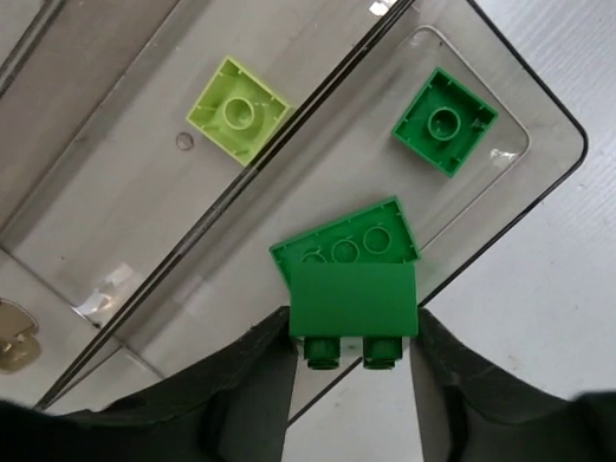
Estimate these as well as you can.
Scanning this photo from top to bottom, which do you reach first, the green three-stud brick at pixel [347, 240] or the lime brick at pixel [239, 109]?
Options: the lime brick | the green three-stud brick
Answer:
the lime brick
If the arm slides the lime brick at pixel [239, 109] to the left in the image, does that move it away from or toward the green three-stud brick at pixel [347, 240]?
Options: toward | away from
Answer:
away from
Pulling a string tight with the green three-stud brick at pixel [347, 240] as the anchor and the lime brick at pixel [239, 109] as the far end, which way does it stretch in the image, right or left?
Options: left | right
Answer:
left
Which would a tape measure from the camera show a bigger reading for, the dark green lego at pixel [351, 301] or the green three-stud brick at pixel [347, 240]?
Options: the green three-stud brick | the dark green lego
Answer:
the green three-stud brick
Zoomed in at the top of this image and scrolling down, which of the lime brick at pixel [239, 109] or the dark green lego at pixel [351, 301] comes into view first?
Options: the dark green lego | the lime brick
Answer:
the lime brick
